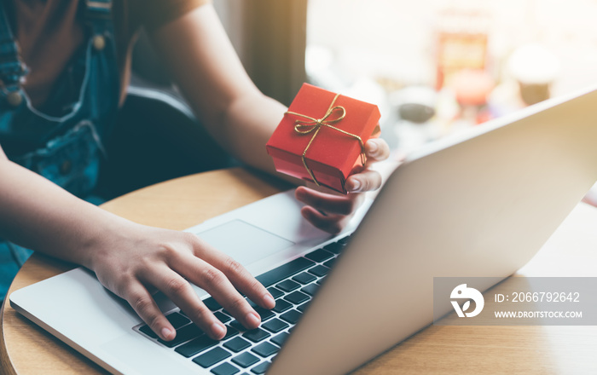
- depth of the laptop keyboard (cm): 72.0
- the keyboard key at (284, 271) distance from lens (cm): 81.1
- the surface at (9, 220) z distance from camera (cm): 86.5
- the surface at (346, 153) distance from viewpoint (cm): 83.2
- the keyboard key at (284, 271) to the laptop keyboard at (272, 326) dist (cm): 10.0
- depth of the surface at (72, 22) (cm): 118.0
- lens-to-surface at (259, 118) distance (cm): 108.6
